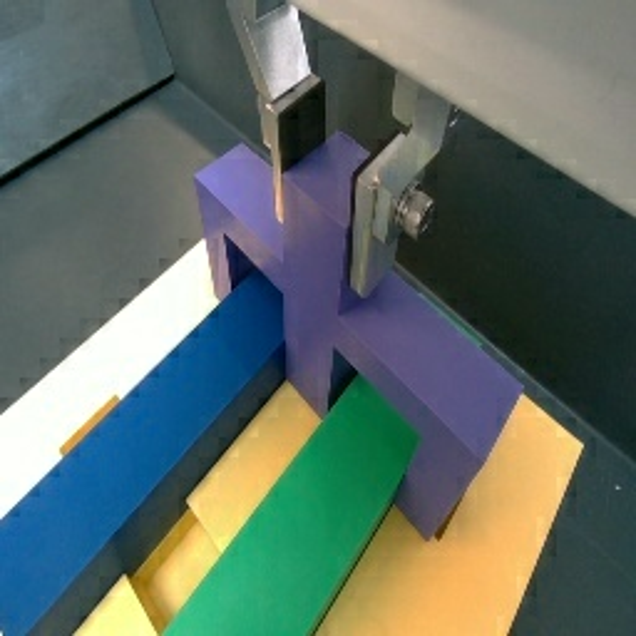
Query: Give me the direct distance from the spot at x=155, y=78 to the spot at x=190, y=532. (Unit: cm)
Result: 38.8 centimeters
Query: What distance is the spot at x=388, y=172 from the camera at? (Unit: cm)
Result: 11.0 centimeters
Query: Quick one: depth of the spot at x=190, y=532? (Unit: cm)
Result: 19.6 centimeters
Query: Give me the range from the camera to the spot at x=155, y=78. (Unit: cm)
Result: 43.3 centimeters
